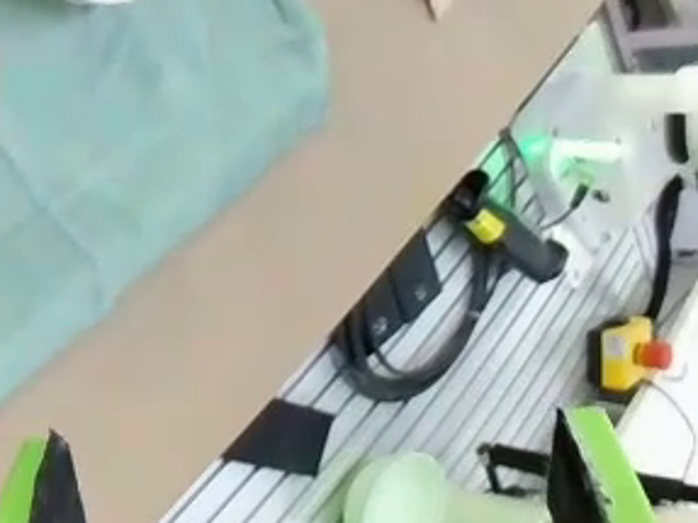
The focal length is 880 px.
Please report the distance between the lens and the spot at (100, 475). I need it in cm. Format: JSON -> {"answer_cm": 46.2}
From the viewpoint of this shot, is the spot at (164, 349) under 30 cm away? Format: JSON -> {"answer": false}
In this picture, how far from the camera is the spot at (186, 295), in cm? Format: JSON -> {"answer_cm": 49.2}
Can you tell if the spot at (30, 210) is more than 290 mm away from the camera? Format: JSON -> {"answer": true}
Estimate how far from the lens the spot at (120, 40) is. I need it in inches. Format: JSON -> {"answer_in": 17.2}
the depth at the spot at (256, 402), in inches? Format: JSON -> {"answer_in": 21.2}
